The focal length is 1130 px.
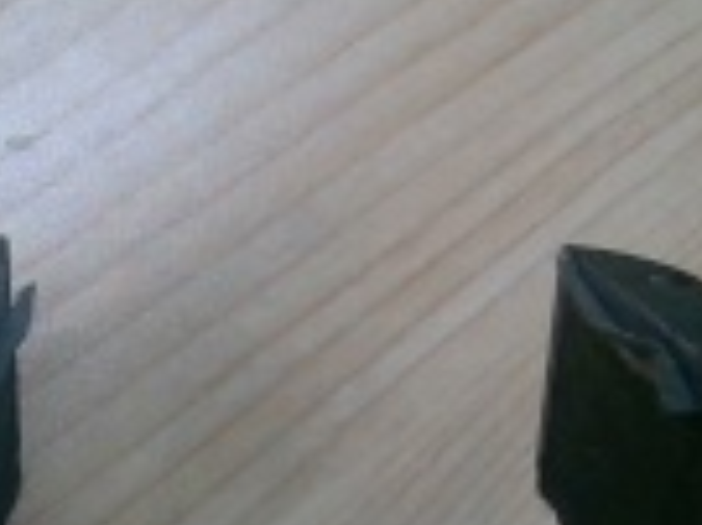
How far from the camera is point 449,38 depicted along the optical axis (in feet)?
0.504

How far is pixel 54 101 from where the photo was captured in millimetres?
120

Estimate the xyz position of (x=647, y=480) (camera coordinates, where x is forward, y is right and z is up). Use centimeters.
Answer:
(8.7, 2.1, -1.6)

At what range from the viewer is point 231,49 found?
135 mm

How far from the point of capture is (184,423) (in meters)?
0.115

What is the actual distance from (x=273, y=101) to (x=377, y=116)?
0.047ft

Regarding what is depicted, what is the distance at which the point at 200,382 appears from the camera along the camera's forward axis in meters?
0.117

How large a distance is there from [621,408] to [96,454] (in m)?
0.050

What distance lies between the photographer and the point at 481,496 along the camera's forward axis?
130 millimetres

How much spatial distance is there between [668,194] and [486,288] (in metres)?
0.037

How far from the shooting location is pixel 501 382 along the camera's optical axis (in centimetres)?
13.8

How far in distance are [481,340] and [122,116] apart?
0.164 feet

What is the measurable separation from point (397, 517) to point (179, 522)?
0.084 ft

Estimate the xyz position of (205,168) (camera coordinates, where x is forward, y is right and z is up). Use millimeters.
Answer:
(127, -17, 10)

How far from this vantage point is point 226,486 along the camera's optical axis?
115mm

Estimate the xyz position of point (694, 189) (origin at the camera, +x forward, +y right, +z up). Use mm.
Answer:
(167, 47, 10)

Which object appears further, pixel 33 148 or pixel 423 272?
pixel 423 272

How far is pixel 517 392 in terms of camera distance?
0.454 feet
